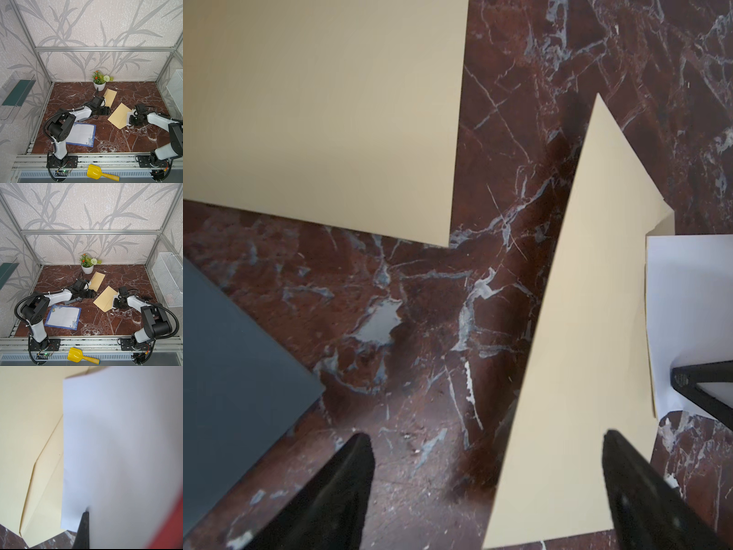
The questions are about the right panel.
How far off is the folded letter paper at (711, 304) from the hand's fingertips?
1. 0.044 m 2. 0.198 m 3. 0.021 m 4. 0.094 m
2
